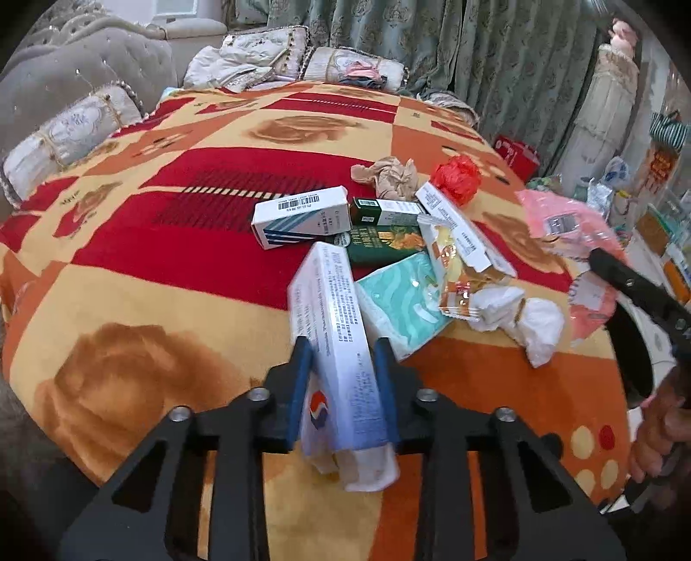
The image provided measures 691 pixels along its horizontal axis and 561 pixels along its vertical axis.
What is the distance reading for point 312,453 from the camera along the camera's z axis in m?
0.103

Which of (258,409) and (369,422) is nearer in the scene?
(258,409)

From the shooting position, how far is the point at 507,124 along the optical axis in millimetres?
1630

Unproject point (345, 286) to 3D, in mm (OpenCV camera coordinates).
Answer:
(2, 2, 137)

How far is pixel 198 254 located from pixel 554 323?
0.283 metres

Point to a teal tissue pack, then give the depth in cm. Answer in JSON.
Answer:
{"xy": [402, 298], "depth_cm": 16.4}

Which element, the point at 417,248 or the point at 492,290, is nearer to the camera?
the point at 492,290

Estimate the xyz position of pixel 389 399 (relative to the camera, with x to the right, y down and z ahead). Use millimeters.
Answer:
(16, 40, 83)

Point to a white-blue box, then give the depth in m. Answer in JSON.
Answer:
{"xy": [300, 216], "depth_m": 0.188}

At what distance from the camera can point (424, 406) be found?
72 mm

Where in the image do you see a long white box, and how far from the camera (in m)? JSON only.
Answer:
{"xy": [333, 328], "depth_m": 0.118}

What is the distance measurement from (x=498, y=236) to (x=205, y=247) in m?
0.313

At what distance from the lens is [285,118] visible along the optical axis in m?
0.450

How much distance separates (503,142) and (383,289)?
2.283m

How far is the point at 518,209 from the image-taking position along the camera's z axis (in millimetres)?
344

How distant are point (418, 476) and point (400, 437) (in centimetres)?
8.4

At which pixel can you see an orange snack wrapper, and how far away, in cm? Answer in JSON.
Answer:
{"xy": [454, 268], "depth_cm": 16.4}

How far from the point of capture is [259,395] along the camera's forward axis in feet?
0.249

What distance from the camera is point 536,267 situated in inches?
9.94

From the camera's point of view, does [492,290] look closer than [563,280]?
Yes

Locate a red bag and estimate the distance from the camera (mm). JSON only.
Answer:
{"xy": [458, 177], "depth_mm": 268}

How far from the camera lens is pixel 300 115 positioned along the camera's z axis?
0.479 metres
